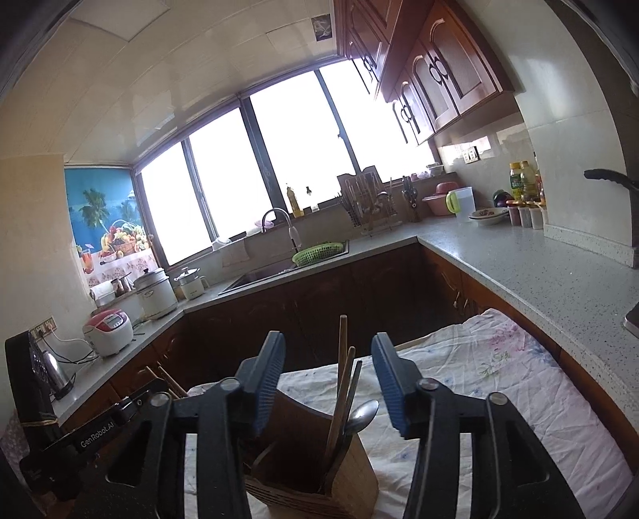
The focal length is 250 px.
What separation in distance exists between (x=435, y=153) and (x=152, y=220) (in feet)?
8.274

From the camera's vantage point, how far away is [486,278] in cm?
46.0

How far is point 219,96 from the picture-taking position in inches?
58.44

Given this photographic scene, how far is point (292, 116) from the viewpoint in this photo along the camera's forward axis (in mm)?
1619

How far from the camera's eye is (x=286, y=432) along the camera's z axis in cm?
18.7

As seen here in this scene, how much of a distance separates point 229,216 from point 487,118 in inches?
74.49

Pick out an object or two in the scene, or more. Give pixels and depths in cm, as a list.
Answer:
- metal spoon (362, 415): 15.3 cm

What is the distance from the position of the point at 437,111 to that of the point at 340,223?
939 millimetres

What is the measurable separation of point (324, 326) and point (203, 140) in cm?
183.0

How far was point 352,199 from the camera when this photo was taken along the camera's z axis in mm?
1439

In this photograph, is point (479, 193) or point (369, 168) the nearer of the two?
point (479, 193)

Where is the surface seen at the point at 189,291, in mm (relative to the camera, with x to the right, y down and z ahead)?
(-924, 126, 1505)

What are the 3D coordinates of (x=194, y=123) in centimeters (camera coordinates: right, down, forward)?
(-114.0, -131.3, 164.1)

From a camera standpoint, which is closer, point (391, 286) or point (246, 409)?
point (246, 409)

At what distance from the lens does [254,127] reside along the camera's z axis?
5.416ft

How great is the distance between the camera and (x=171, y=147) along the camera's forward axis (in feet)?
5.600

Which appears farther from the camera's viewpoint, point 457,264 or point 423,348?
point 457,264

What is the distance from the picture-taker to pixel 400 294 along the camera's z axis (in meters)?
1.143
